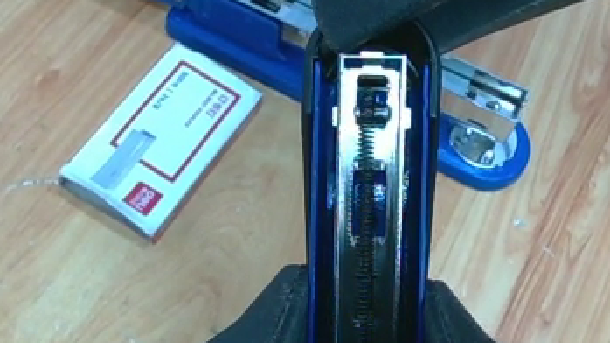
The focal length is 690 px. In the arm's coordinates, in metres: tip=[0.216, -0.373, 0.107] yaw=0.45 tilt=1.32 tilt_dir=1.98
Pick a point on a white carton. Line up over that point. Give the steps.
White carton: pixel (159, 140)
Going straight down, the gripper lands at: (367, 292)
Offset right in the image: about -0.065 m
Offset up in the image: about 0.076 m
Image right, in the arm's axes = (cos(yaw), sin(yaw)) = (cos(0.45), sin(0.45)) = (0.900, 0.435)
Image up, in the arm's axes = (-sin(yaw), cos(yaw)) = (-0.435, 0.900)
Move = offset right * image right + offset up * image up = -0.065 * (0.900, 0.435) + 0.076 * (-0.435, 0.900) = (-0.092, 0.040) m
New position = tip + move = (0.216, -0.373) + (-0.092, 0.040) = (0.124, -0.333) m
Length of the move = sqrt((-0.092)^2 + 0.040^2) = 0.100 m
Lined up before the move (within 0.02 m)? 0.100 >= 0.02, so no
